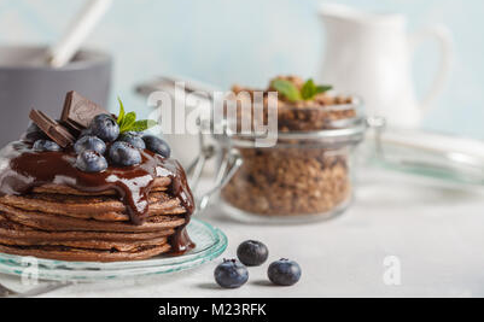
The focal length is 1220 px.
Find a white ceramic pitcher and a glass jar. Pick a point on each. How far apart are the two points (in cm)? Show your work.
White ceramic pitcher: at (380, 62), depth ≈ 86.0 cm
Glass jar: at (292, 165), depth ≈ 68.8 cm
Difference in the image plane ≈ 10.0 cm
Depth difference = 86.0 − 68.8 = 17.2 cm
Straight-line distance = √(difference in the image plane² + depth difference²) = √(10.0² + 17.2²) = 19.9 cm
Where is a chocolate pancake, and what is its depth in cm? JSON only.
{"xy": [85, 197], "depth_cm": 58.0}
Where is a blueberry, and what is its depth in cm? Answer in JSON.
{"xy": [231, 274], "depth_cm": 58.5}
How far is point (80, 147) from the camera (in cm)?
59.0
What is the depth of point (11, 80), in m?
0.749
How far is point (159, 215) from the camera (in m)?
0.599
